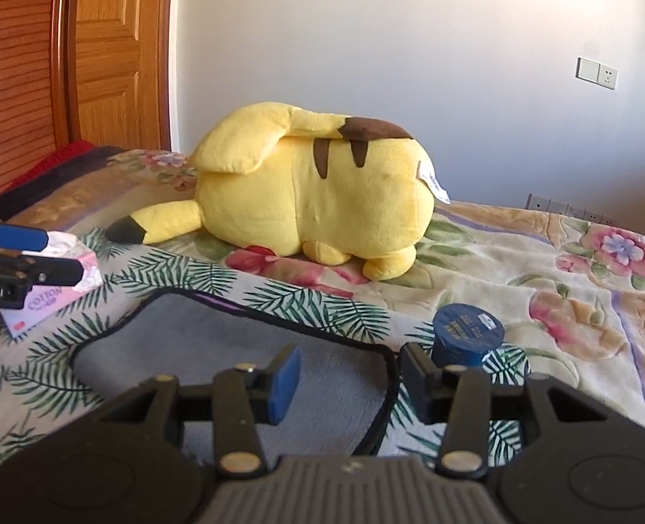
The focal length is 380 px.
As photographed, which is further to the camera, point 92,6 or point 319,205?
point 92,6

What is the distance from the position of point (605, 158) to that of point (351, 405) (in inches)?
57.60

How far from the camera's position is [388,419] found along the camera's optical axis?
0.30 metres

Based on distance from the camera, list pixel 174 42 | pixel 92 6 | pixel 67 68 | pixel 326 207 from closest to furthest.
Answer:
pixel 326 207, pixel 67 68, pixel 92 6, pixel 174 42

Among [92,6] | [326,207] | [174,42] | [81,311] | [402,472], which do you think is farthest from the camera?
[174,42]

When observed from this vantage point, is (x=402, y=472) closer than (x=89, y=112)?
Yes

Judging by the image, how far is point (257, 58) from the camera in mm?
1518

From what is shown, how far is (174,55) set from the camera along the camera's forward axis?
63.81 inches

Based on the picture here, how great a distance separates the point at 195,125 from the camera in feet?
5.93

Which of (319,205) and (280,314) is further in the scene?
(319,205)

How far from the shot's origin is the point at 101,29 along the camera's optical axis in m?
1.18

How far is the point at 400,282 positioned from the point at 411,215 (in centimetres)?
10.2

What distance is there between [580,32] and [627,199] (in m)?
0.71

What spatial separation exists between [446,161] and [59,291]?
4.610ft

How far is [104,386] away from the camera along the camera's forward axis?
29.3 centimetres

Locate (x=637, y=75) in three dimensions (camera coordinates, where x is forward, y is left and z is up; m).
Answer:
(0.924, -1.182, 0.727)

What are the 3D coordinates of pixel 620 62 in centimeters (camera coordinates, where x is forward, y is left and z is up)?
(93.5, -110.9, 77.2)

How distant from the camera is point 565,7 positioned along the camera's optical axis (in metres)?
0.94

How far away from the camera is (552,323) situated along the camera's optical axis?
1.480ft

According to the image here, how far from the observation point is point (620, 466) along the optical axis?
42 millimetres

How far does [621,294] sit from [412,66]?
116.7 cm

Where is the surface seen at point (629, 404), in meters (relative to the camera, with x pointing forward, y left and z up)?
(0.315, -0.364, -0.173)

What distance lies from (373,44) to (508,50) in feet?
1.74
